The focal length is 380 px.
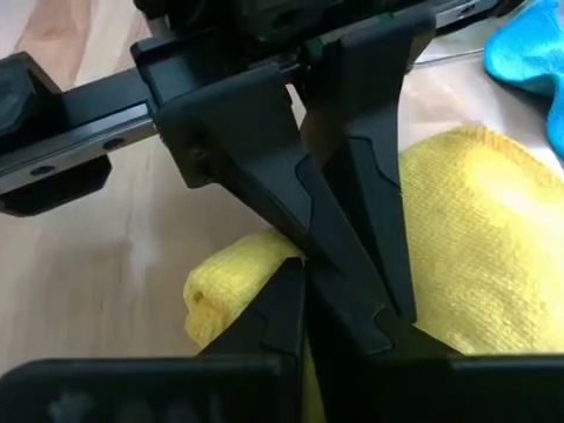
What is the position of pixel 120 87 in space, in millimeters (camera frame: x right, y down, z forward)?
(-40, -31, 93)

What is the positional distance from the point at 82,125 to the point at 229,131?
3.6 cm

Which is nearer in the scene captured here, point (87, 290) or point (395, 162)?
point (395, 162)

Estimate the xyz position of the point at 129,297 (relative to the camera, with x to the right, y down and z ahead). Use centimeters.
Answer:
(-5.0, 2.8, 12.5)

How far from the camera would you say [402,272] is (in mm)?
100

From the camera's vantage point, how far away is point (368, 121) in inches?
3.80

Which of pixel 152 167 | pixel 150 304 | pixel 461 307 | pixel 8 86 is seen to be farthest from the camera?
pixel 152 167

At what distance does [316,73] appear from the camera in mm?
100

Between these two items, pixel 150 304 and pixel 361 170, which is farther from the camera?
pixel 150 304

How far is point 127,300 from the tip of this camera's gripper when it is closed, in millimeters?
62

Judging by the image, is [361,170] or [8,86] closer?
[8,86]

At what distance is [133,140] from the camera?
0.10 meters

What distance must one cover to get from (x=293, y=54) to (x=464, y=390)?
0.09 m

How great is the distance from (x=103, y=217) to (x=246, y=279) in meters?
0.08

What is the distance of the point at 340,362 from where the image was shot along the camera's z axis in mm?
74

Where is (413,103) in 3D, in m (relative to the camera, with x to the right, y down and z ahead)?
(0.076, -0.062, 0.221)

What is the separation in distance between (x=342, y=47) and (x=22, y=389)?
8.7cm

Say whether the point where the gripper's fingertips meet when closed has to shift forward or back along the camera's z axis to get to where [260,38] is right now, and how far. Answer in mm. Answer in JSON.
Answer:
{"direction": "back", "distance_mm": 22}

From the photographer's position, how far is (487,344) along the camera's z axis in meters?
0.09

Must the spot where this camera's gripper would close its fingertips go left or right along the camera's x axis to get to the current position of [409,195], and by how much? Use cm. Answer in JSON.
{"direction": "right", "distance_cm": 2.6}

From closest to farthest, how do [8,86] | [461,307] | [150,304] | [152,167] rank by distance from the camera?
[8,86] < [461,307] < [150,304] < [152,167]

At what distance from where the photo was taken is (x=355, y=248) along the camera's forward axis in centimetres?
9.9

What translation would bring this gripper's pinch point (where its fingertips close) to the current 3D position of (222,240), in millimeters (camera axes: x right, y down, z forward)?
(-31, -7, 34)

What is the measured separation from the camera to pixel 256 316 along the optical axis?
7.0cm

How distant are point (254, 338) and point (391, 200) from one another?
2.13 inches

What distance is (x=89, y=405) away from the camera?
3.5 cm

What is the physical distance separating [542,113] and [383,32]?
0.619 ft
